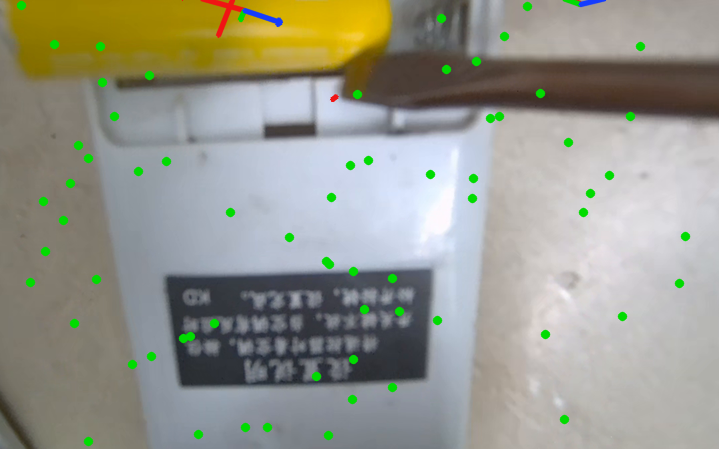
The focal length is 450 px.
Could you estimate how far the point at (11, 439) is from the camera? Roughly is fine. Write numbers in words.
Ninety-nine millimetres
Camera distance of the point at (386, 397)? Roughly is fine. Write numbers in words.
Sixty-six millimetres
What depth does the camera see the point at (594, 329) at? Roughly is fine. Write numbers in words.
Eighty-four millimetres
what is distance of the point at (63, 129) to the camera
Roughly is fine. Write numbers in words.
Seventy-nine millimetres
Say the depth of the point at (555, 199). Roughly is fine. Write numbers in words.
Seventy-seven millimetres
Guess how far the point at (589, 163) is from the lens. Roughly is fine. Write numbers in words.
Seventy-five millimetres
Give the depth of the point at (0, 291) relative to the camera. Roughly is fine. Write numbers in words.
Ninety-two millimetres
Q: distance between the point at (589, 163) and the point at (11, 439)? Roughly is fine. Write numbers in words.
One hundred thirty-five millimetres
